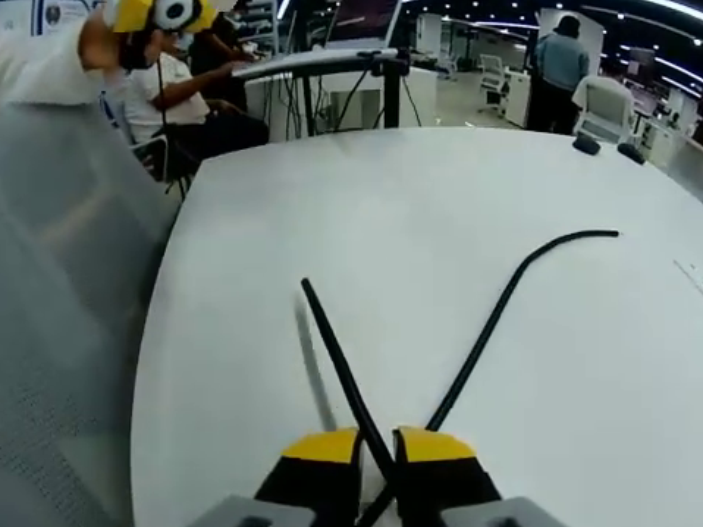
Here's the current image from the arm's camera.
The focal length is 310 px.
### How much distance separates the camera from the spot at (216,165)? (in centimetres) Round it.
44 cm

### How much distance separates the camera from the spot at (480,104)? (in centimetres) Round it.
382 cm

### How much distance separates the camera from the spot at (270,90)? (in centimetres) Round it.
147 cm

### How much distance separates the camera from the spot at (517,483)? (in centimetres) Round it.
11 cm

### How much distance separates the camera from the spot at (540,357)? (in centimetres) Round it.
16 cm

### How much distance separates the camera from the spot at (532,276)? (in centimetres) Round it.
22 cm

